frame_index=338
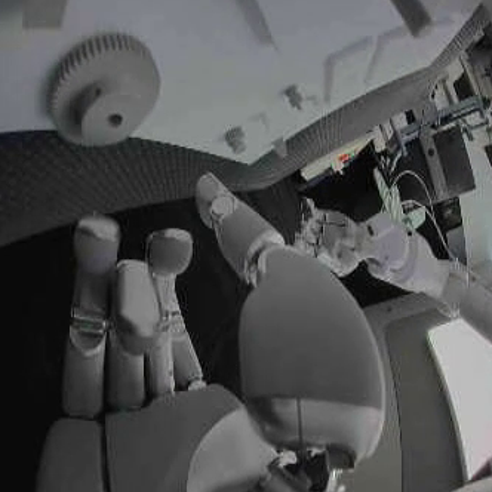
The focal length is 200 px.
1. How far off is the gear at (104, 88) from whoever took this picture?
67 mm
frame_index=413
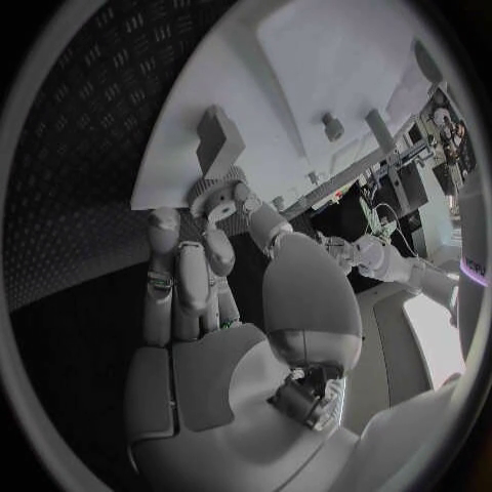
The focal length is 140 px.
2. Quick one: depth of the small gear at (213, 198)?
122 mm
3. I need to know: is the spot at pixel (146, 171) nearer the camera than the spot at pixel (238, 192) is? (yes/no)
yes
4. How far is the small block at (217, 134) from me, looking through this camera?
53 mm
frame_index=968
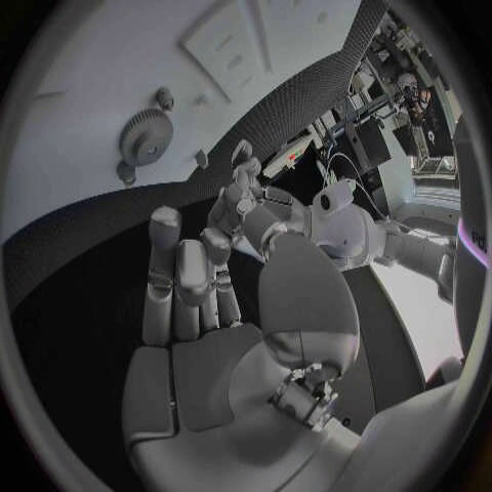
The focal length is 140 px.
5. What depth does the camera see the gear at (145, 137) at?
99 mm
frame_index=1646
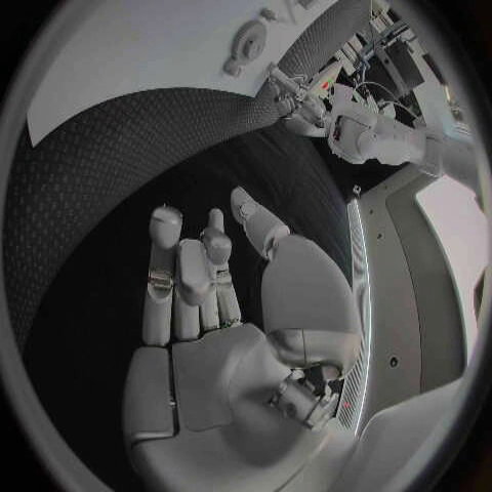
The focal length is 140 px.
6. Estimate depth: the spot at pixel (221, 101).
205 mm
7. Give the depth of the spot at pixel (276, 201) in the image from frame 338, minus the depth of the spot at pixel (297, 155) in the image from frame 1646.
451 mm
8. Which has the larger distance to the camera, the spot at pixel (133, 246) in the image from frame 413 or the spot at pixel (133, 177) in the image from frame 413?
the spot at pixel (133, 246) in the image from frame 413
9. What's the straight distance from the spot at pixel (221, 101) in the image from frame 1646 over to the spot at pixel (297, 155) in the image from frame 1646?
1821 mm
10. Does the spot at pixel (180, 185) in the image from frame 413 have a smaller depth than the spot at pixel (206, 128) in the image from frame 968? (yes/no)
yes
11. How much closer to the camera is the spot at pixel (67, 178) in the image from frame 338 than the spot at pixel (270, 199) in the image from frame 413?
127 mm
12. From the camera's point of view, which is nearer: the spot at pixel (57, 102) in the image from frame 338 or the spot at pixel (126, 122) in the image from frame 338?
the spot at pixel (57, 102) in the image from frame 338
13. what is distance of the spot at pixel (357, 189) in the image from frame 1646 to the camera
2158 mm
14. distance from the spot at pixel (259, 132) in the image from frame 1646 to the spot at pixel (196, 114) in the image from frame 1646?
1424 mm
